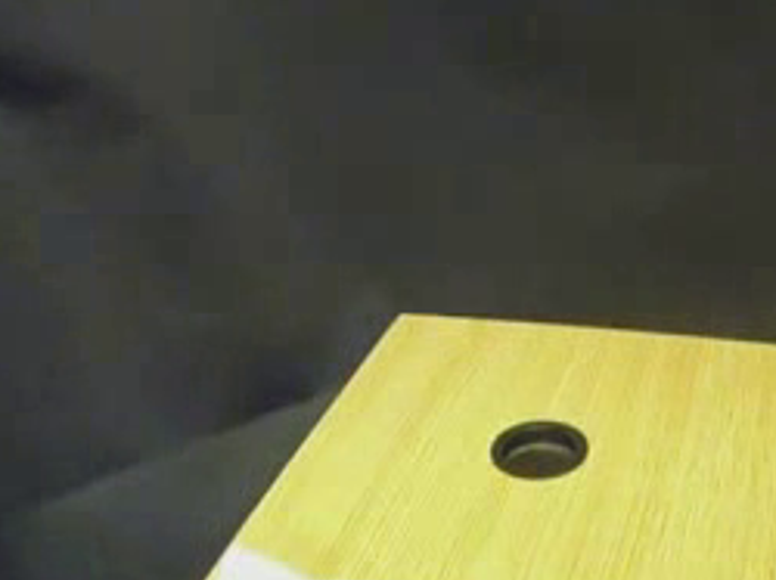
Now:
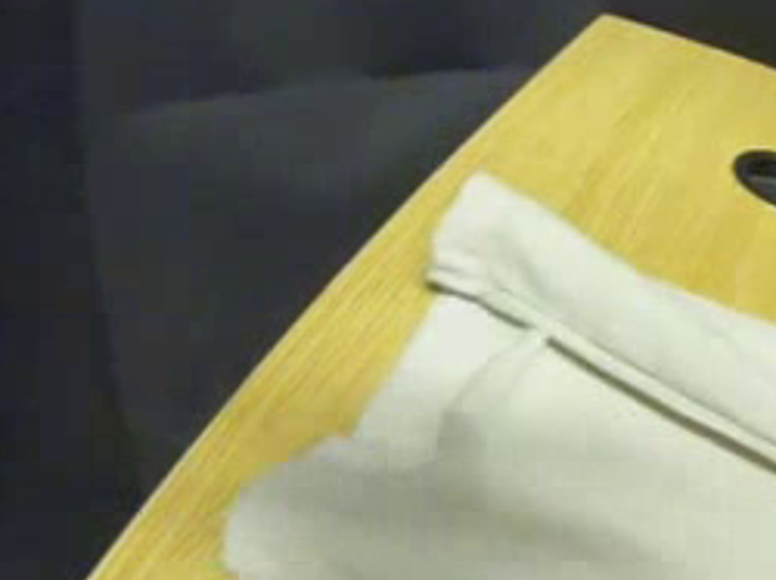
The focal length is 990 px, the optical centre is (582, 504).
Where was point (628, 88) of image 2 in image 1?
[411, 393]
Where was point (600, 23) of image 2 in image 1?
[396, 326]
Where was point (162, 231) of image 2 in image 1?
out of view
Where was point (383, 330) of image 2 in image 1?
out of view
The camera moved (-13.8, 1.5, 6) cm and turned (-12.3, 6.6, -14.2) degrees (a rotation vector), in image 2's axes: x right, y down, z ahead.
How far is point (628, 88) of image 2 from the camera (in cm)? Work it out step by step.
In image 1: (411, 393)
Lens distortion: too large to triangulate
Estimated depth ≈ 41.1 cm
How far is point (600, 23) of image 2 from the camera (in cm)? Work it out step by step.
In image 1: (396, 326)
Lens distortion: too large to triangulate
Estimated depth ≈ 43.0 cm
